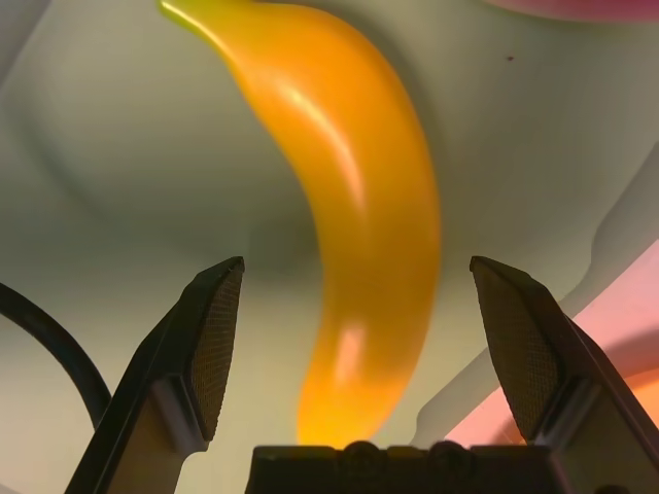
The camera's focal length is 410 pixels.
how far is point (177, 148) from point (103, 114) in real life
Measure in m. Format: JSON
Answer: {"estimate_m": 0.024}
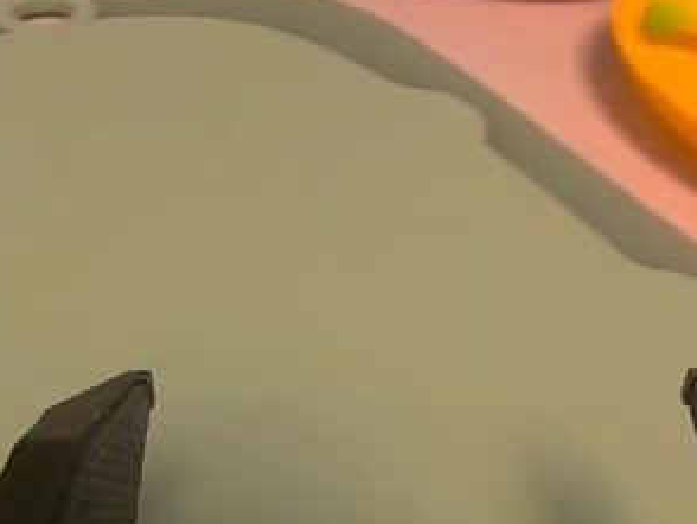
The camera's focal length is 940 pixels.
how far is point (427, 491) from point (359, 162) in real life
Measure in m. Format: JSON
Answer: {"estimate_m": 0.113}
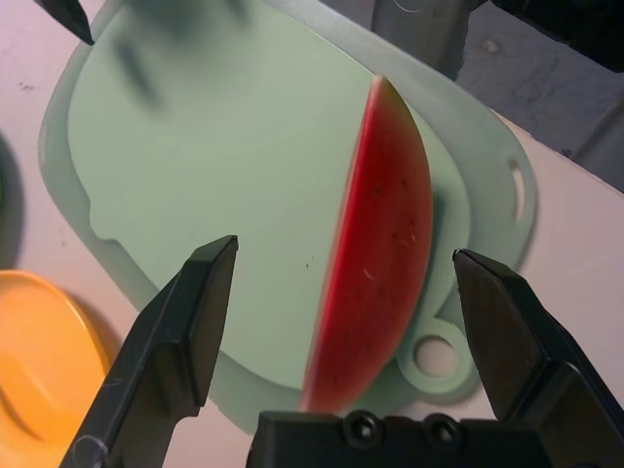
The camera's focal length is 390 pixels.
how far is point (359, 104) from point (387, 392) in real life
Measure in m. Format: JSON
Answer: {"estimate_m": 0.152}
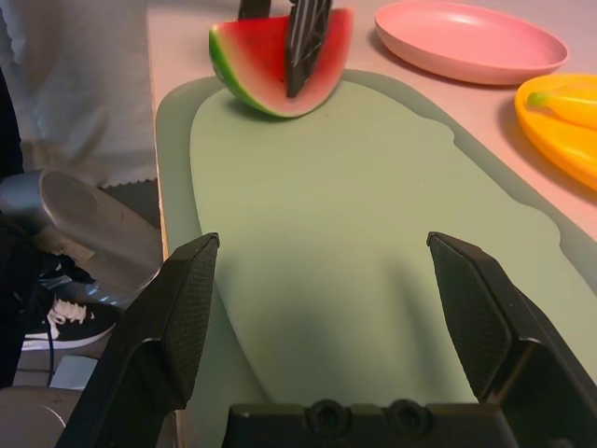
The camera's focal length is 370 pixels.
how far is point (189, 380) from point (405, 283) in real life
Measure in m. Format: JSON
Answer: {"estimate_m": 0.114}
